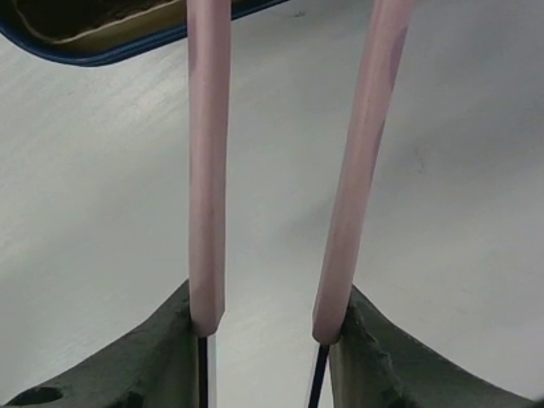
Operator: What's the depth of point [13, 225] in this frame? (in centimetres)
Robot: 20.6 centimetres
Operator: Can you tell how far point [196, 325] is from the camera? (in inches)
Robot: 4.4 inches
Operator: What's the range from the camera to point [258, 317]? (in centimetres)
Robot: 22.3 centimetres
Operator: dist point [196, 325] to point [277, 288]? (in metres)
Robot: 0.106 metres
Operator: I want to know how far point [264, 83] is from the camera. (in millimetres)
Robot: 184 millimetres
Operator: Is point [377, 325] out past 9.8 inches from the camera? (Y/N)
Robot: N
